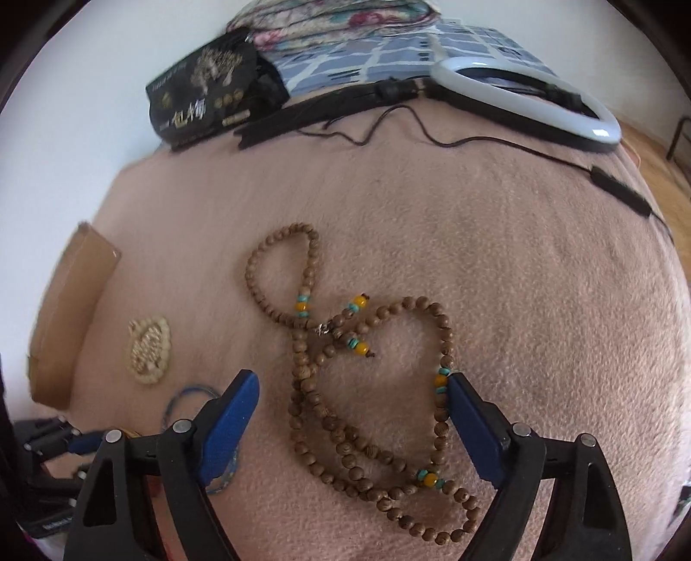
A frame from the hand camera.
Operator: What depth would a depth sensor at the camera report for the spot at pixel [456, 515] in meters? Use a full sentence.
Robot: In camera coordinates, the spot at pixel [456, 515] has a depth of 0.081 m.
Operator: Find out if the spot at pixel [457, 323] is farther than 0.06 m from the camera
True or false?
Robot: true
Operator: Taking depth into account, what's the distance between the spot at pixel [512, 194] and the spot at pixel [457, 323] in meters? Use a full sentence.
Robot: The distance from the spot at pixel [512, 194] to the spot at pixel [457, 323] is 0.103 m.
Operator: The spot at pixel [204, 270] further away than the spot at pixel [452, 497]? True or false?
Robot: true
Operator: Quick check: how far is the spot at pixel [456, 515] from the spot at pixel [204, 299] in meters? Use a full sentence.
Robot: The vector from the spot at pixel [456, 515] to the spot at pixel [204, 299] has a length of 0.199 m.
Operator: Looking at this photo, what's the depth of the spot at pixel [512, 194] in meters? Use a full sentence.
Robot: In camera coordinates, the spot at pixel [512, 194] has a depth of 0.143 m.
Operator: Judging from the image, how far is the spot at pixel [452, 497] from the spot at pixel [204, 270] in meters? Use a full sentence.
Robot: From the spot at pixel [452, 497] to the spot at pixel [204, 270] it is 0.213 m.
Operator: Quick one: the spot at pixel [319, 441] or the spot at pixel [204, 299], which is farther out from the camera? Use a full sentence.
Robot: Out of the spot at pixel [204, 299] and the spot at pixel [319, 441], the one further from the camera is the spot at pixel [204, 299].
